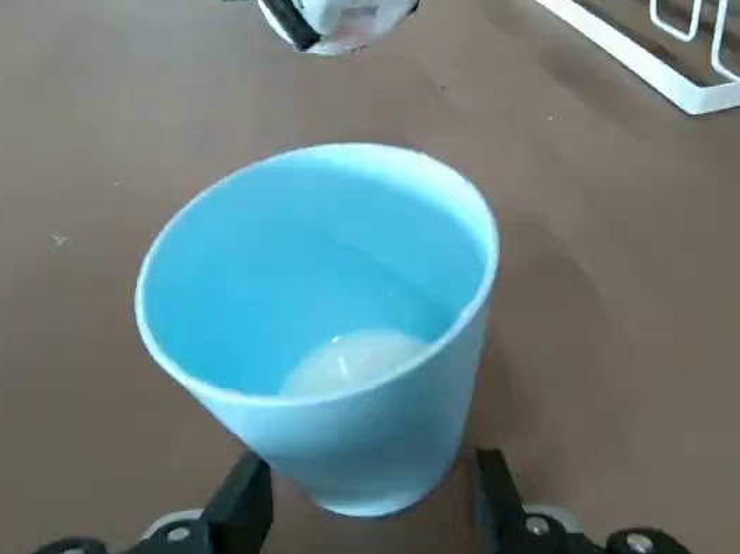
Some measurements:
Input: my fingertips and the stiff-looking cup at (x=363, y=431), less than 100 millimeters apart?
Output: yes
